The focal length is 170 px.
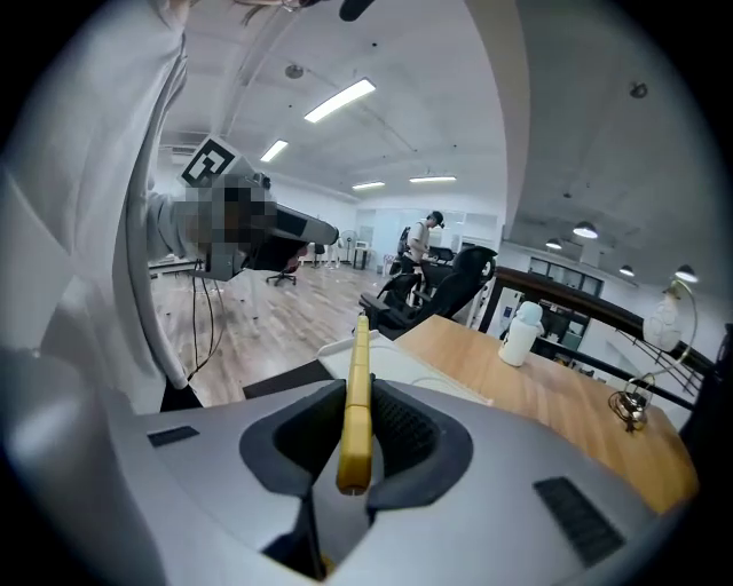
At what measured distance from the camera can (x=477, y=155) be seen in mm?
2871

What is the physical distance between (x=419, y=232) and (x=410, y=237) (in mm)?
155

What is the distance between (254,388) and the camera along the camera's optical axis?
200mm

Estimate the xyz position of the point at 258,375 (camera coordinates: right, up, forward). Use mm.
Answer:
(-827, -644, 1180)

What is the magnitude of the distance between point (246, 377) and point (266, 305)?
1.437m

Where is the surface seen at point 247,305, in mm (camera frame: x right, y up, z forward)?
(-1678, -147, 2265)

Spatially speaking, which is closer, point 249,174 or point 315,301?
point 249,174

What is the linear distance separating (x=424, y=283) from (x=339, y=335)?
4.718 ft

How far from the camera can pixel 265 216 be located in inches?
6.14

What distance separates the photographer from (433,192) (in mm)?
4559

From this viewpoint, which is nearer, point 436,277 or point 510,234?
point 436,277

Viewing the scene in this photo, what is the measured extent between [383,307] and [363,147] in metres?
4.748

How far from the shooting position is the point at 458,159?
331.9 cm

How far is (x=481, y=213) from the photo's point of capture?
12.777 ft

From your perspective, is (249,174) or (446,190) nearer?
(249,174)

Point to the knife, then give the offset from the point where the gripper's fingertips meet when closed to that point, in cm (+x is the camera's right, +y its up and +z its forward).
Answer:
(356, 396), offset (0.4, -0.6, -1.5)

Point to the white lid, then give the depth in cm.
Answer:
(400,369), 26.3 cm

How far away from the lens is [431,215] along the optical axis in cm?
241.4

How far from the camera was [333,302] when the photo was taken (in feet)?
9.414
